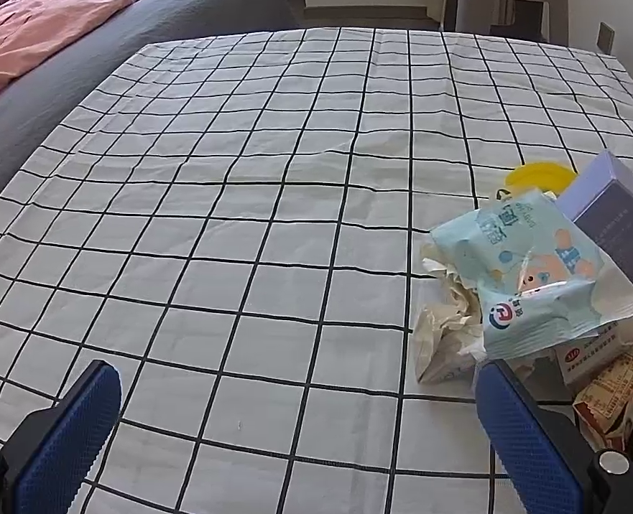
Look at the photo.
Comparing how far the spot at (x=218, y=206) and the spot at (x=142, y=341) are from the camera, the farther is the spot at (x=218, y=206).
The distance from the camera to the spot at (x=44, y=268) comes out to 29 cm.
Between the spot at (x=631, y=406) and the spot at (x=124, y=243), the one that lies farther from the camera is the spot at (x=124, y=243).
In camera coordinates, the spot at (x=97, y=426) has a depth of 9 cm.
From the lens, the spot at (x=386, y=202) is about 30 cm away.
Going straight from the spot at (x=631, y=406) to the spot at (x=218, y=206) covers 29 cm.
The spot at (x=142, y=341) and the spot at (x=386, y=202) are 18 cm apart.
